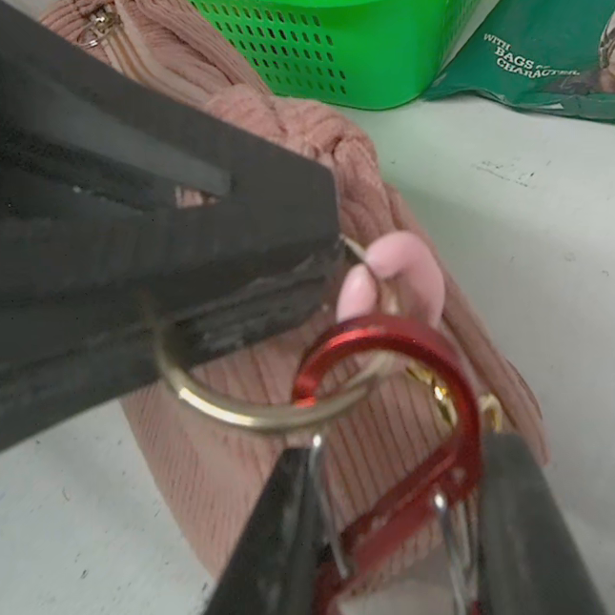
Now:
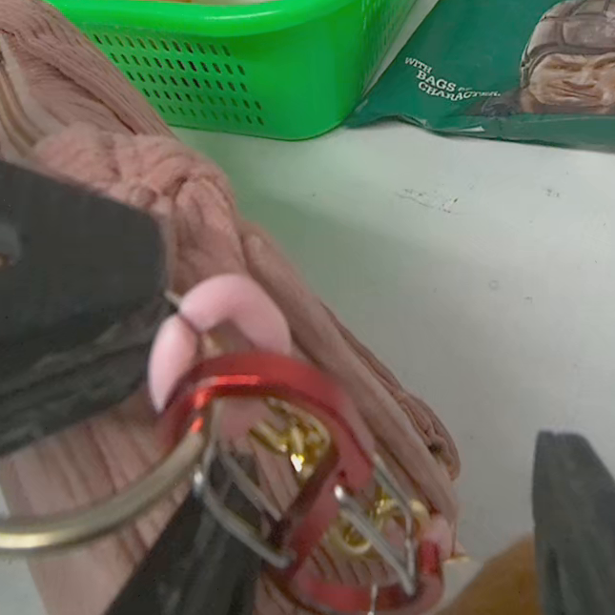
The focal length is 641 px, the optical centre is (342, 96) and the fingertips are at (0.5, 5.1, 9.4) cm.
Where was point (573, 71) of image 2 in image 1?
out of view
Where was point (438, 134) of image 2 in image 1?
[515, 110]
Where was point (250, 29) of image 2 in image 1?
[340, 1]
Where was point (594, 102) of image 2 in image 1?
out of view
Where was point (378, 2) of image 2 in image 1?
out of view
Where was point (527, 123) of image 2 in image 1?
[607, 102]
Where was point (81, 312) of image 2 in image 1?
[286, 244]
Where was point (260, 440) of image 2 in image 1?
[411, 372]
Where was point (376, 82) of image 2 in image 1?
[454, 57]
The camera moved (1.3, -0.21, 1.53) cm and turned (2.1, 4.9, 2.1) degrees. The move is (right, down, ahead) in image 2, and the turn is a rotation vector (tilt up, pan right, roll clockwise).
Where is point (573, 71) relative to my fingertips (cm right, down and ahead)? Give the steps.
In image 1: out of view, so can't triangulate
Depth by eye ≈ 31.2 cm
Right of the camera = (x - centre x) * depth / focal length = (573 - 342) * 31.2 / 641 = 11.2 cm
Down from the camera = (y - centre y) * depth / focal length = (71 - 96) * 31.2 / 641 = -1.2 cm
From the fingertips = (right, down, depth) - fingertips = (11.2, -1.2, 31.2) - (0.5, 5.1, 9.4) = (10.7, -6.3, 21.8) cm
Is that point where the fingertips would close? no
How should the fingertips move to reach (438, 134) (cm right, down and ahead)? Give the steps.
In image 1: (515, 110)
Lens distortion: small
Corrected for the turn = (515, 110) rotated by (-2.1, -4.9, -2.1) degrees = (458, 128)
Shift in x = 458 - 438 = 20 px
Pixels from centre = 458 - 342 = 116 px
Depth = (focal length * move right - pixels from centre * move ahead) / shift = (641 * 1.3 - 116 * 1.53) / 20 = (833.3 - 177.48) / 20 = 655.82 / 20 = 32.8 cm
Right of the camera = (x - centre x) * depth / focal length = (438 - 342) * 32.8 / 641 = 4.9 cm
Down from the camera = (y - centre y) * depth / focal length = (134 - 96) * 32.8 / 641 = 1.9 cm
From the fingertips = (right, down, depth) - fingertips = (4.9, 1.9, 32.8) - (0.5, 5.1, 9.4) = (4.4, -3.2, 23.4) cm
Is that point where the fingertips would close? no
